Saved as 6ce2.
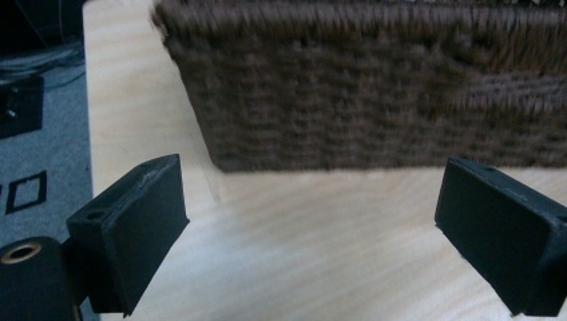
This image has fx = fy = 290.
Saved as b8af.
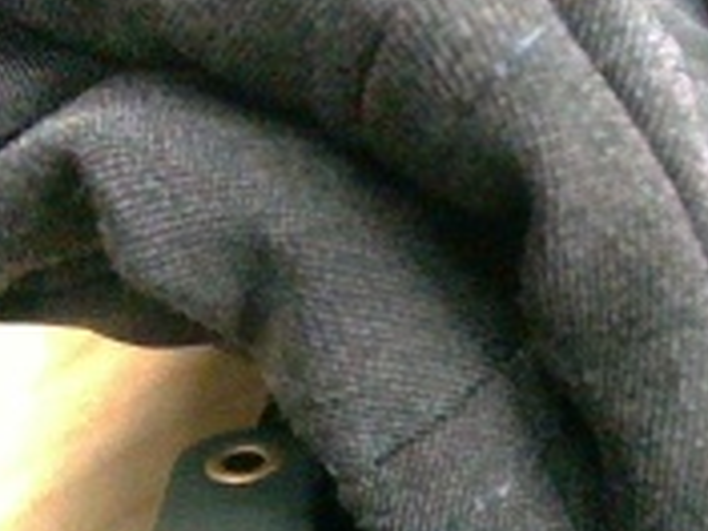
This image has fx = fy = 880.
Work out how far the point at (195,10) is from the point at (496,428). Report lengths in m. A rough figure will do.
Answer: about 0.04 metres
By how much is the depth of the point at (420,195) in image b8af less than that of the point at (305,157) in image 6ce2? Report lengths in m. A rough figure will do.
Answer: 0.13 metres
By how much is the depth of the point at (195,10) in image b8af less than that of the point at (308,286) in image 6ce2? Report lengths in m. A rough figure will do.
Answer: 0.11 metres
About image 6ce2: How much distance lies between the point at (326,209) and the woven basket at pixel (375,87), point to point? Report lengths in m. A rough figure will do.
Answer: about 0.09 metres
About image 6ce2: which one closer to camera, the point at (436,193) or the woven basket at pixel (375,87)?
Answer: the woven basket at pixel (375,87)
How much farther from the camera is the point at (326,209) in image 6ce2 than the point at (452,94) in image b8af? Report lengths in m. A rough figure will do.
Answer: 0.14 metres
